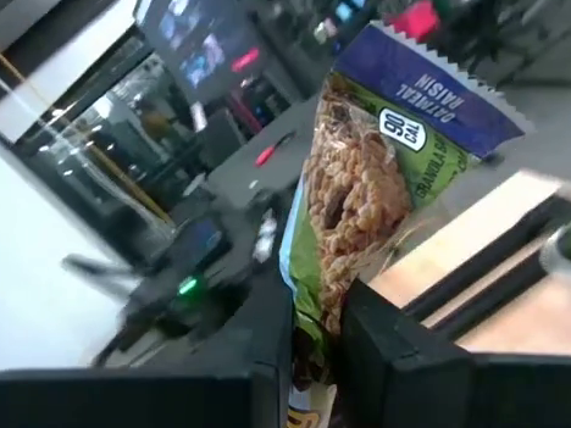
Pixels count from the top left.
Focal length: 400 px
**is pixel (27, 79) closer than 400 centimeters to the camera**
Yes

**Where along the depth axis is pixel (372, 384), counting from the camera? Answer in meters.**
Approximately 0.066 meters

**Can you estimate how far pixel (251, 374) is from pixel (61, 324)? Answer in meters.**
Approximately 3.709 meters

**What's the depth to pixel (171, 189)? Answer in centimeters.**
Approximately 330.7 centimeters

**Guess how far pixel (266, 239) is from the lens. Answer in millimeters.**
Approximately 523 millimeters

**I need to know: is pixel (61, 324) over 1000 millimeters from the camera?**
Yes

